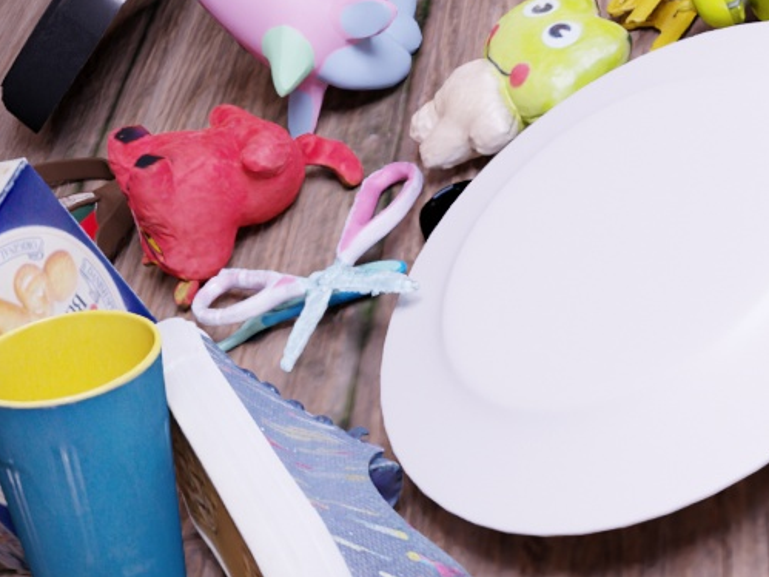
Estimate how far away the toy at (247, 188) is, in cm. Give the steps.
Endpoints: (146, 262), (323, 136)
Actual size ≈ 11.8 cm
Size in pixels = √((323 − 146)² + (262 − 136)²) = 217 px
Focal length ≈ 1410 px
Depth = focal length × actual size / size in pixels = 1410 × 11.8 / 217 = 76.7 cm
